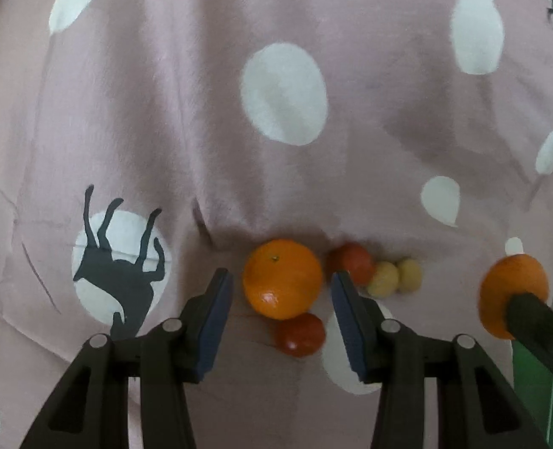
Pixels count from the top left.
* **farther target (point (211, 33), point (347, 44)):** point (347, 44)
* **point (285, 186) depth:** 143 millimetres
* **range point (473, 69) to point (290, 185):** 160 millimetres
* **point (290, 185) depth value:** 144 millimetres
